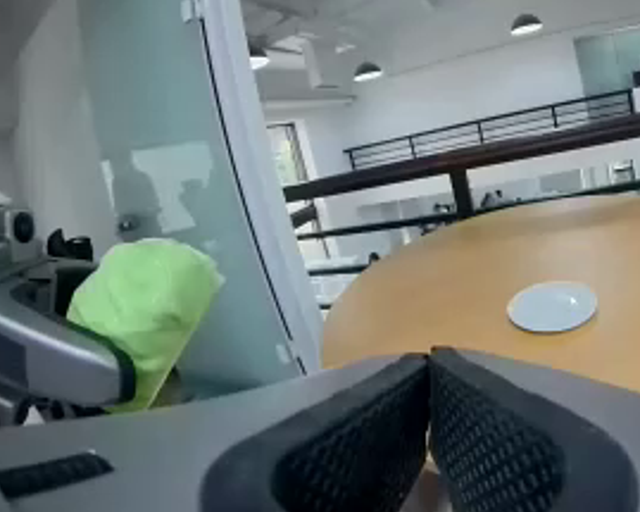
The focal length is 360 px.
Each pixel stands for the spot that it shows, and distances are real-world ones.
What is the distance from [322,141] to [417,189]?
2.32m

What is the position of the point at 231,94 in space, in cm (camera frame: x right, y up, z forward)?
(-35.5, 58.3, 129.6)

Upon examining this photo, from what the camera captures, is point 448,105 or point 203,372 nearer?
point 203,372

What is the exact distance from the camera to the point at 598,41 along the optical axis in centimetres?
415.8

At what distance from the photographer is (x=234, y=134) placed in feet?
4.37

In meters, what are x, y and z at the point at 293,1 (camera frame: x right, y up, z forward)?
(-0.596, 3.604, 4.524)

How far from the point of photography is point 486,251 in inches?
34.29

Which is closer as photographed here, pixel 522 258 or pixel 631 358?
pixel 631 358

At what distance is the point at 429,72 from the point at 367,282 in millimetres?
6045

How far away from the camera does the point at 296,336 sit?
155.4cm

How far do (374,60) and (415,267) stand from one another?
6.39m

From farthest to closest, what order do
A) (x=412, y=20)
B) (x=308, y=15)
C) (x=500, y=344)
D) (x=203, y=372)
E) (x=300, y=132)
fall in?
1. (x=300, y=132)
2. (x=412, y=20)
3. (x=308, y=15)
4. (x=203, y=372)
5. (x=500, y=344)

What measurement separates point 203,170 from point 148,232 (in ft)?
1.73

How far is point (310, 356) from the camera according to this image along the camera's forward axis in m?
1.59

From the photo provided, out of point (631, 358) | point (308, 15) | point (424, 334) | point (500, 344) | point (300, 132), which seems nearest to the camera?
point (631, 358)

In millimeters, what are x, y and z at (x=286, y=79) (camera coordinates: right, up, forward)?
(-678, 2868, 5671)

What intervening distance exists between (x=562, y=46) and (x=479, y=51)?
59.72 inches

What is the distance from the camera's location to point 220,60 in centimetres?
125.5

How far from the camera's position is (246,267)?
4.935 ft

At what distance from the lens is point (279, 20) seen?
4.64 m

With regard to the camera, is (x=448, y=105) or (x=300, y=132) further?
(x=300, y=132)

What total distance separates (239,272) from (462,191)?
943 millimetres

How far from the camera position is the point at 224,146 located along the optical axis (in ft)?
4.39
